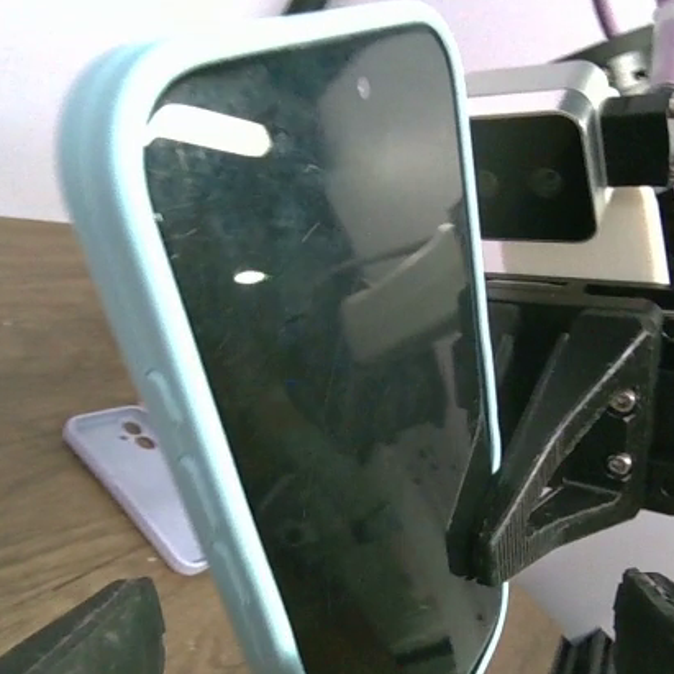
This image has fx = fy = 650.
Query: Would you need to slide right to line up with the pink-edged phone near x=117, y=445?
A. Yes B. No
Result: B
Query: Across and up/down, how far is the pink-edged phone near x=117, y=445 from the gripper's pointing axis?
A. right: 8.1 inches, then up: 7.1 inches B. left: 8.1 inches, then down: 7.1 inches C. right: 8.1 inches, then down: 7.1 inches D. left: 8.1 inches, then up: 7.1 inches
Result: B
